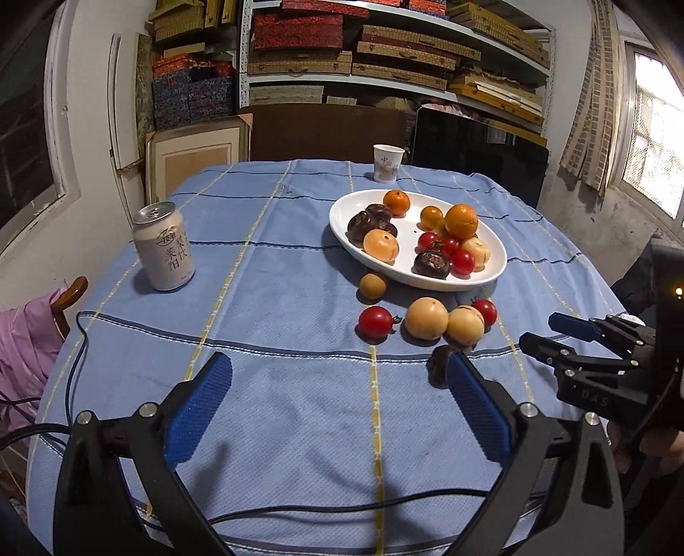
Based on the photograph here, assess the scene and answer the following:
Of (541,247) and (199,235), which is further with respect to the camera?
(541,247)

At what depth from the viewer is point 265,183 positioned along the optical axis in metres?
0.523

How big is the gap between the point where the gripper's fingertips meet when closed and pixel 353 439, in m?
0.084

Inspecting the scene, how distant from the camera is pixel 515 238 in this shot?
0.425 m

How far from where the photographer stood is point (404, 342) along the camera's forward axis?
23.5 cm

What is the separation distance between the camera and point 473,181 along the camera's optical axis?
0.686 meters

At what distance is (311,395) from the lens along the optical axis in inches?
7.41

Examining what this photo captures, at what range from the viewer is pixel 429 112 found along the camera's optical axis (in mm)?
1090

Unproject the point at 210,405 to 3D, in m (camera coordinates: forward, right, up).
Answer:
(0.087, -0.050, -0.049)

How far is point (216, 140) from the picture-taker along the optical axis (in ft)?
3.660

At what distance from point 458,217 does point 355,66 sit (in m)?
1.237

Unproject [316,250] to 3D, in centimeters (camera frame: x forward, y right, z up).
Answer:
(33.7, -2.8, 4.0)

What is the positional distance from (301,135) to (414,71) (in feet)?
2.401

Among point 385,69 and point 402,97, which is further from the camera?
point 402,97

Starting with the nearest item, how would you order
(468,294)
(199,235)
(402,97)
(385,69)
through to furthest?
1. (468,294)
2. (199,235)
3. (385,69)
4. (402,97)

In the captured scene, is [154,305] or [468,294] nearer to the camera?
[154,305]

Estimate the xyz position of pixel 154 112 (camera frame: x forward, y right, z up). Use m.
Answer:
(1.041, -1.111, 1.024)

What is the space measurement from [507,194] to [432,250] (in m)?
0.532

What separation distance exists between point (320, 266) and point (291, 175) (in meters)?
0.354

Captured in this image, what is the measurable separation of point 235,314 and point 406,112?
1.402m

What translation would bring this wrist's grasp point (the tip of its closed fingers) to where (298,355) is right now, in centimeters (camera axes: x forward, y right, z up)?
(8.6, -3.4, -2.8)

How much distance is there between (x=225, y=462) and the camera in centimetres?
13.8

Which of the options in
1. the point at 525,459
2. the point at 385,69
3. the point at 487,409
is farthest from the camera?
the point at 385,69

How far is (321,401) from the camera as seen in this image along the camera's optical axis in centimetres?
18.6

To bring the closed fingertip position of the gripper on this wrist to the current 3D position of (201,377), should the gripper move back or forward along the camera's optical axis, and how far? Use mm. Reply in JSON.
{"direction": "back", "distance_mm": 44}

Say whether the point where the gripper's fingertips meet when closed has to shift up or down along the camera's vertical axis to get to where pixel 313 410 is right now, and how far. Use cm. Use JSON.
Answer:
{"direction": "down", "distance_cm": 6.1}

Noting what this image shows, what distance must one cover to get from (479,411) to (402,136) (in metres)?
1.459
